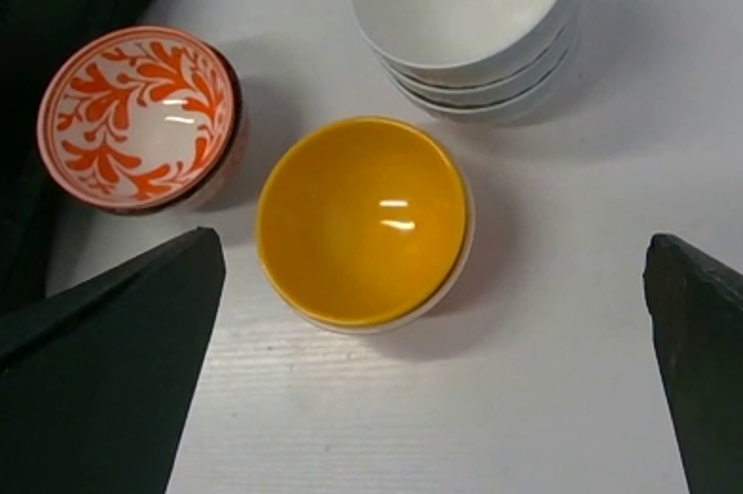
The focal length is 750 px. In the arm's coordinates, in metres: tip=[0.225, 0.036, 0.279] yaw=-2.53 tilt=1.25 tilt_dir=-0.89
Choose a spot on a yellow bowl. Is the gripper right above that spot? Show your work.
Yellow bowl: at (361, 207)
Spot straight below the gripper: (555, 372)
Offset right in the image ≈ -0.102 m
Offset up in the image ≈ 0.089 m
Image right, in the arm's axes = (cos(yaw), sin(yaw)) = (cos(-2.53), sin(-2.53)) = (-0.819, -0.574)
Image up, in the arm's axes = (-sin(yaw), cos(yaw)) = (0.574, -0.819)
Move = offset right * image right + offset up * image up = -0.102 * (-0.819, -0.574) + 0.089 * (0.574, -0.819) = (0.135, -0.014) m
New position = tip + move = (0.225, 0.036) + (0.135, -0.014) = (0.360, 0.022) m
Distance to move = sqrt(0.135^2 + (-0.014)^2) = 0.136 m
Lined up (within 0.02 m)? 0.136 >= 0.02, so no
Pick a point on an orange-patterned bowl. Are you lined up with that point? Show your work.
Orange-patterned bowl: at (143, 114)
Spot straight below the gripper: (555, 372)
Offset right in the image ≈ -0.251 m
Offset up in the image ≈ 0.160 m
Image right, in the arm's axes = (cos(yaw), sin(yaw)) = (cos(-2.53), sin(-2.53)) = (-0.819, -0.574)
Image up, in the arm's axes = (-sin(yaw), cos(yaw)) = (0.574, -0.819)
Move = offset right * image right + offset up * image up = -0.251 * (-0.819, -0.574) + 0.160 * (0.574, -0.819) = (0.297, 0.013) m
New position = tip + move = (0.225, 0.036) + (0.297, 0.013) = (0.522, 0.049) m
Distance to move = sqrt(0.297^2 + 0.013^2) = 0.297 m
Lined up (within 0.02 m)? 0.297 >= 0.02, so no
